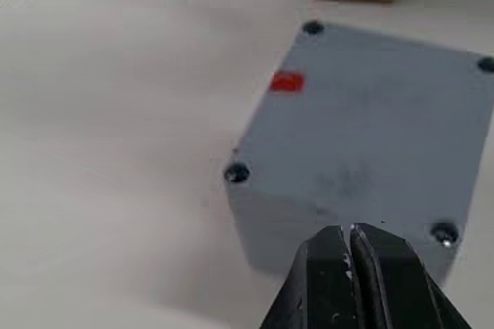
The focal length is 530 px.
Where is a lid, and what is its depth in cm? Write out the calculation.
Position in the image: (383, 129)
Edges: (263, 101), (479, 154)
Apparent size = √((479 - 263)² + (154 - 101)²) = 222 px
Real size ≈ 7.0 cm
Distance from the camera = focal length × real size / apparent size = 530 × 7.0 / 222 = 16.7 cm
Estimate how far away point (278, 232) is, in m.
0.170
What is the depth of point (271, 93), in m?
0.174
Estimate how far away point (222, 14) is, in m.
0.288
